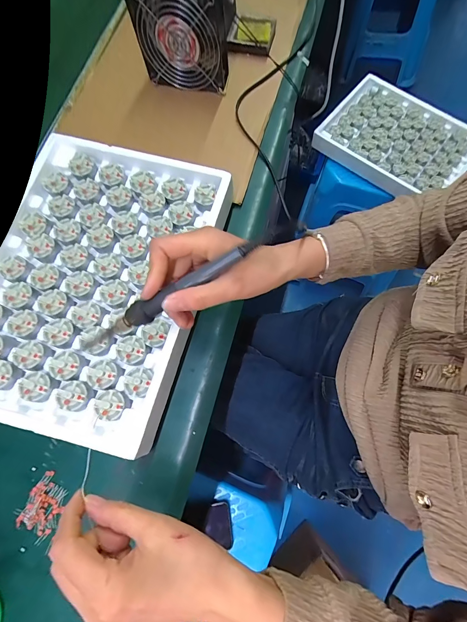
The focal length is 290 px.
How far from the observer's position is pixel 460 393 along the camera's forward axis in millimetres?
211

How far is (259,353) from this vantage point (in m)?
0.509

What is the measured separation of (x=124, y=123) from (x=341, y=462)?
0.652 metres

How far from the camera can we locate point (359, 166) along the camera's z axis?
0.716m

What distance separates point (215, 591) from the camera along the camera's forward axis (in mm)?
196

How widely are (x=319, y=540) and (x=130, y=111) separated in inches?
44.80

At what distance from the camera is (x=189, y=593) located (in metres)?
0.192

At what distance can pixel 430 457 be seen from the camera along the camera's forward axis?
0.673ft

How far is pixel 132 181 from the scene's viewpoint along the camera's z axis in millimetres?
395

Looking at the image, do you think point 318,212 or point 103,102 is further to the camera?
point 318,212

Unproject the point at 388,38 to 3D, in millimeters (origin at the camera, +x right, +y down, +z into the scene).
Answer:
(702, -1214, 1342)

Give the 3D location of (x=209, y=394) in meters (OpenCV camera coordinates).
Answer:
(-0.027, 0.100, 0.344)

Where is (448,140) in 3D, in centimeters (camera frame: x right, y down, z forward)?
(53.5, -41.9, 71.3)

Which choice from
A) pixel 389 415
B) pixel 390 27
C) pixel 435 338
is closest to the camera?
pixel 435 338

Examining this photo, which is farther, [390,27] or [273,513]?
[390,27]

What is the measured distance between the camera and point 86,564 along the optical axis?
0.186 meters

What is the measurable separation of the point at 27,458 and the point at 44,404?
2.66 inches

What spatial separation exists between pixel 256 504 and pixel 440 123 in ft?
3.184

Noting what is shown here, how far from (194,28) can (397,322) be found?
478 millimetres

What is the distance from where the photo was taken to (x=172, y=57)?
453 millimetres

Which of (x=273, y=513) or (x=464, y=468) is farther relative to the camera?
(x=273, y=513)

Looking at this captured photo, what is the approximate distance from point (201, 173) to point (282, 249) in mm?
173

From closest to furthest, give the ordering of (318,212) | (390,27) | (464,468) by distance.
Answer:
(464,468), (318,212), (390,27)
